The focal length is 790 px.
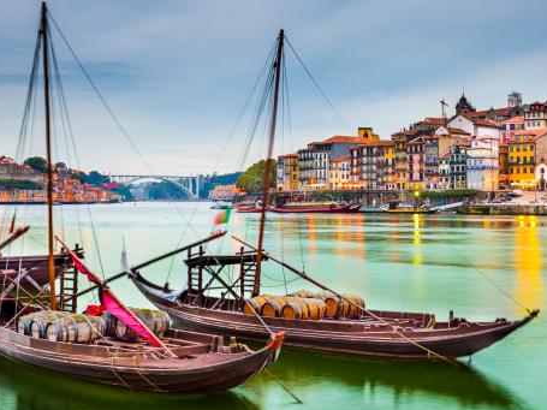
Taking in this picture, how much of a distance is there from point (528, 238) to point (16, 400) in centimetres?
5337

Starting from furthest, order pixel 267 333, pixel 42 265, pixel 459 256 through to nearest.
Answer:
pixel 459 256 > pixel 42 265 > pixel 267 333

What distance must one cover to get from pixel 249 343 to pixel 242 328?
50 cm

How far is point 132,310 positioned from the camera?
53.1 feet

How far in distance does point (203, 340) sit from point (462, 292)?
61.4ft

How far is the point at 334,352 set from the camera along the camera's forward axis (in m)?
17.5

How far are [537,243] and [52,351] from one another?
48.3m

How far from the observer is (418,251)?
168ft

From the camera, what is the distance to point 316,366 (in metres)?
17.5

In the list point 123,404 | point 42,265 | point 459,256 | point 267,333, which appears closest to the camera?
point 123,404

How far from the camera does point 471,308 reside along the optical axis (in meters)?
27.6

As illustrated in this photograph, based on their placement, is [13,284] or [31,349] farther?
[13,284]

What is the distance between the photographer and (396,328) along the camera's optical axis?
665 inches

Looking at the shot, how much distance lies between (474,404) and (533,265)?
2920 cm

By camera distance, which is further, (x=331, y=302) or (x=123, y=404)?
(x=331, y=302)

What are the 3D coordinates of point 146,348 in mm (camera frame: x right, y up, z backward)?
(-2384, -2689, -15187)

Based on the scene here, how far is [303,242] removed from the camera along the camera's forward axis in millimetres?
62559

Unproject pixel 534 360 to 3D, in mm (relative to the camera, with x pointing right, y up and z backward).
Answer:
(6303, -3756, -18873)

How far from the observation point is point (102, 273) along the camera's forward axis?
1506 inches

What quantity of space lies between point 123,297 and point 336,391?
46.2 feet

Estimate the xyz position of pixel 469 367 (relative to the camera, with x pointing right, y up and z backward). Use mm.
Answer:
(4367, -3623, -17508)

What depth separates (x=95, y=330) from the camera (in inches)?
631

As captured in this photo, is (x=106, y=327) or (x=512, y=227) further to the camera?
(x=512, y=227)
